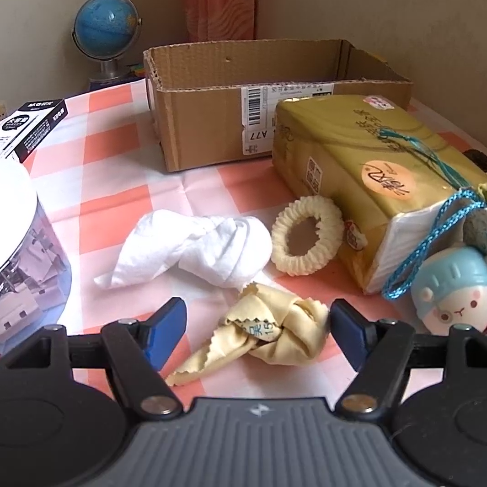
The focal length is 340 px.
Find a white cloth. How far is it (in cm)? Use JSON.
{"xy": [221, 249], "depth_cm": 16.9}
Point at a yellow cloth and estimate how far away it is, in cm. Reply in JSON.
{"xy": [281, 328], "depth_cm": 14.3}
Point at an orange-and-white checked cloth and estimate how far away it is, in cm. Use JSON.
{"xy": [99, 175], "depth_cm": 26.1}
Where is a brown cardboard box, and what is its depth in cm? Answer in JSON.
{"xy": [203, 99], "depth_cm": 22.1}
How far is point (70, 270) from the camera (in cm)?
18.6
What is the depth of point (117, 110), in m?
0.35
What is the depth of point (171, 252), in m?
0.17
